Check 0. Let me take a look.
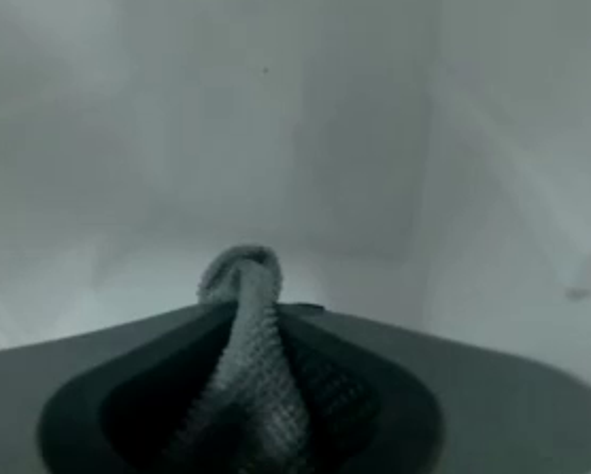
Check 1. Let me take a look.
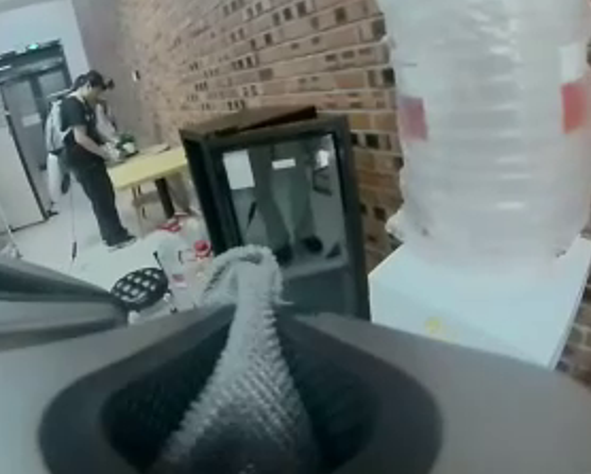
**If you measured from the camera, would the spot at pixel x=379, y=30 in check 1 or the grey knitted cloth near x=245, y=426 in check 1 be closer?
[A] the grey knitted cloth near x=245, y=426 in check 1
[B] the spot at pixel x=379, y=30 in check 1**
A

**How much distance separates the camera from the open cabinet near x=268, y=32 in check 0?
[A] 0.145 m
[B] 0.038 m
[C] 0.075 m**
A

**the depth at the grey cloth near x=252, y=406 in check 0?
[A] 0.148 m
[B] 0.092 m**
B

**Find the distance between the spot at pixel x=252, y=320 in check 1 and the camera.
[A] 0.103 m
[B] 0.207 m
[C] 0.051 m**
A

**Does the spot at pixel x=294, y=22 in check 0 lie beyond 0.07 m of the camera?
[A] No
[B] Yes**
B

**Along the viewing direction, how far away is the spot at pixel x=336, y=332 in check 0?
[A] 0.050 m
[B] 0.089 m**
B

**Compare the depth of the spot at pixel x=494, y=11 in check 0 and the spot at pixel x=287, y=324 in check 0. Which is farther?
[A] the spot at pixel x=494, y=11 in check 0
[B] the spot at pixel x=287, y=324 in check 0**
A

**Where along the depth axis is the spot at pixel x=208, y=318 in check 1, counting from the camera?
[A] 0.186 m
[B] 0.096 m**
B

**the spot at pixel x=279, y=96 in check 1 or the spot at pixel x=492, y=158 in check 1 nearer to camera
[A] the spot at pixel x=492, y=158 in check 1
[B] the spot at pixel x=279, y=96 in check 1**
A

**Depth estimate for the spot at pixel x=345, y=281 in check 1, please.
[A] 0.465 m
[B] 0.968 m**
B

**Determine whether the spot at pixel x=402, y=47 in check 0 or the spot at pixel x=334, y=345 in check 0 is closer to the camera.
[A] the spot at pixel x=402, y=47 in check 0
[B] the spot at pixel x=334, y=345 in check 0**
B

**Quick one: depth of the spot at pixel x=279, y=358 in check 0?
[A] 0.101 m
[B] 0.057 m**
A

